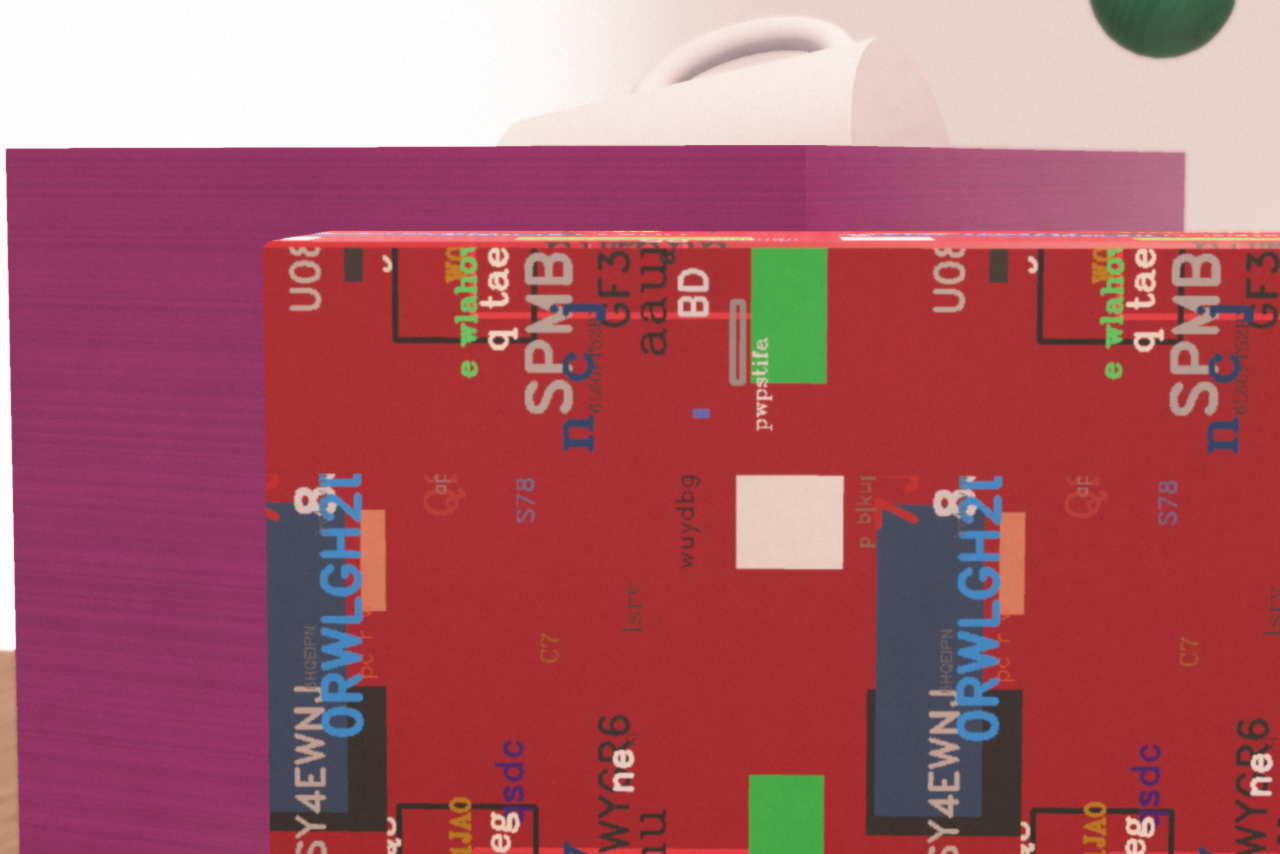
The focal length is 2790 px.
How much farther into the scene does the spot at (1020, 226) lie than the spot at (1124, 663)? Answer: 321 millimetres.
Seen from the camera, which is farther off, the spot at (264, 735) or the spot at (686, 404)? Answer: The spot at (264, 735).
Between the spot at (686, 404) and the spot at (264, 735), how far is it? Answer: 287 millimetres.
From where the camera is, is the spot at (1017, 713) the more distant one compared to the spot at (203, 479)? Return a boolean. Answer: False
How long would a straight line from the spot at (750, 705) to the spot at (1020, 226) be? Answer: 340 millimetres.
